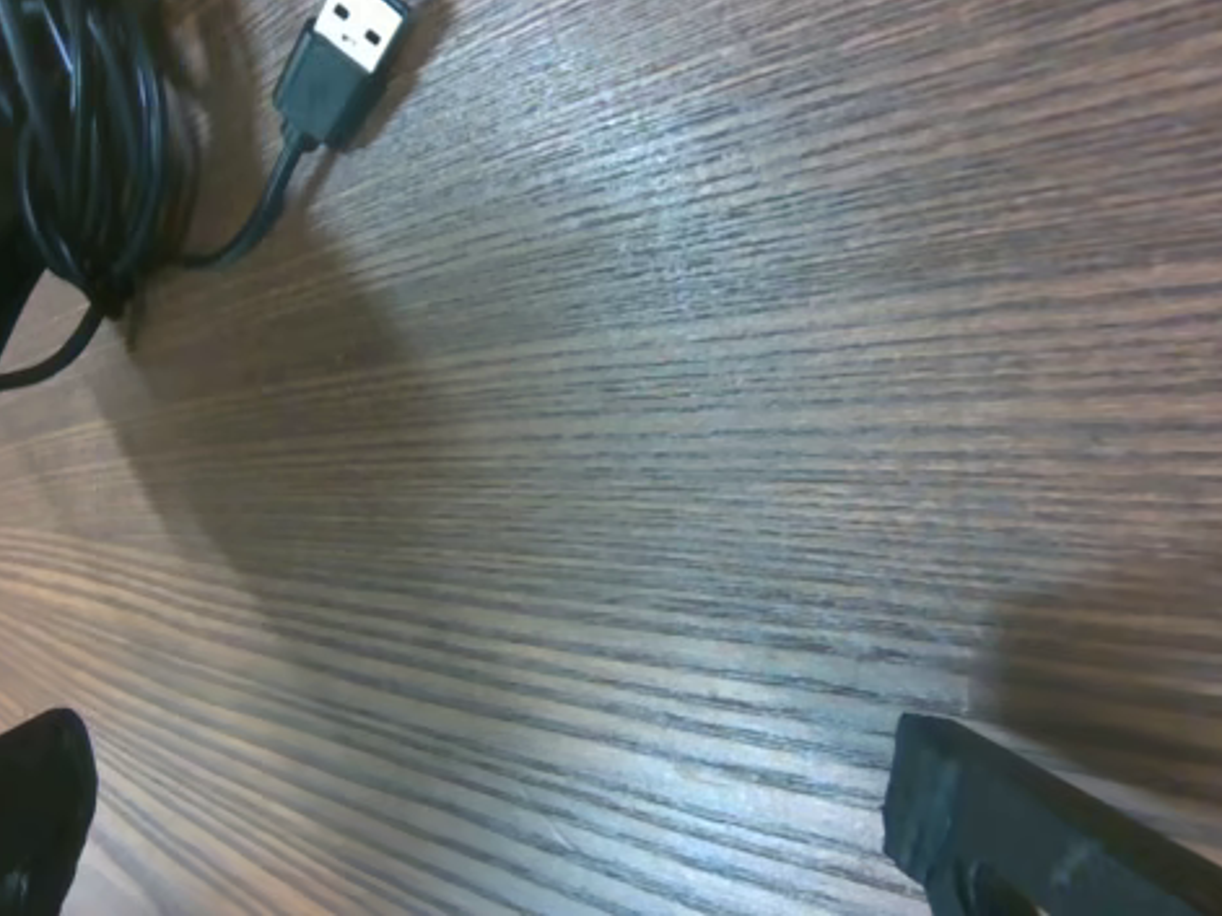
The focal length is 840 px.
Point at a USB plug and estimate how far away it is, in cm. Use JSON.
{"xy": [330, 86], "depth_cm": 14.9}
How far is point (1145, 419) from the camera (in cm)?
8.5
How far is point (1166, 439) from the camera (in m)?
0.084
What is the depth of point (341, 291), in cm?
16.7
